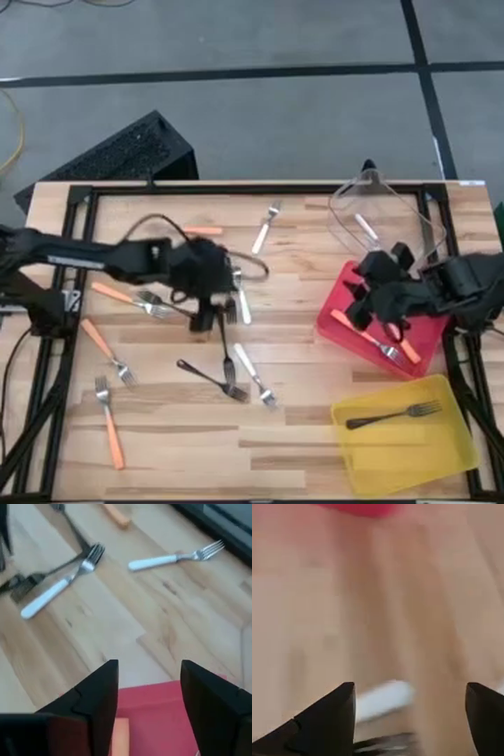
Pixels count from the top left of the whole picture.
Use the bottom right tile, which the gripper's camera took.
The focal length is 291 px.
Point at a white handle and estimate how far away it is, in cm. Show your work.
Position in the image: (383, 697)
Edge pixels: (377, 686), (387, 713)
Span in pixels = sqrt((387 - 377)^2 + (713 - 686)^2) = 29 px
Physical span ≈ 1.9 cm
Depth = focal length * physical span / span in pixels = 291 * 1.9 / 29 = 19.1 cm
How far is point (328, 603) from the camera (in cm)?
22.6
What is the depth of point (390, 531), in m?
0.253
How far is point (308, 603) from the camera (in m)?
0.227
